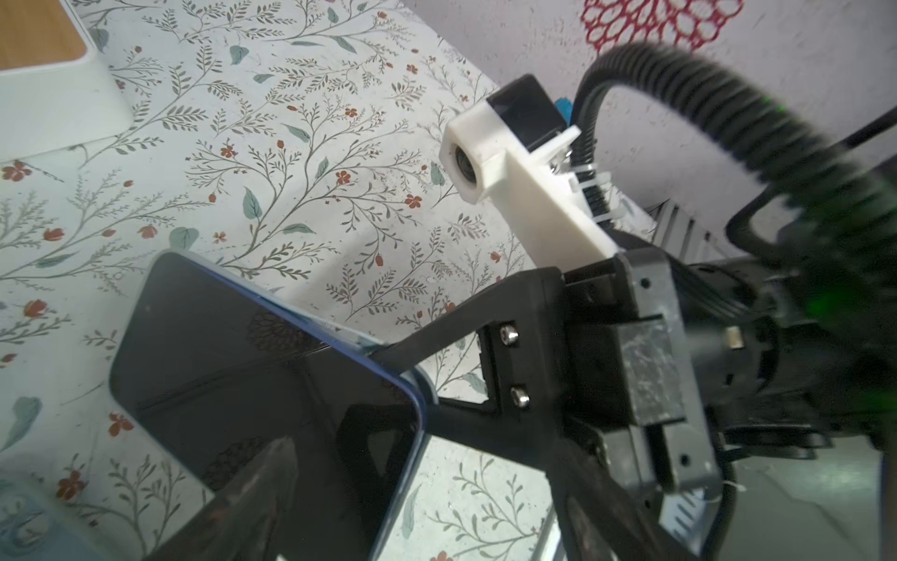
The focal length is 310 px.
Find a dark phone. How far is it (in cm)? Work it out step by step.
Location: (225, 380)
Opposite edges: (210, 487), (318, 326)
Span in pixels = sqrt((318 - 210)^2 + (487 - 326)^2) = 194 px
True span: about 7.4 cm
Depth = focal length * true span / span in pixels = 310 * 7.4 / 194 = 11.8 cm
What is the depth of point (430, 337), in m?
0.121
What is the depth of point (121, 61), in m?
0.301
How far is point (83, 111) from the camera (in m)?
0.242
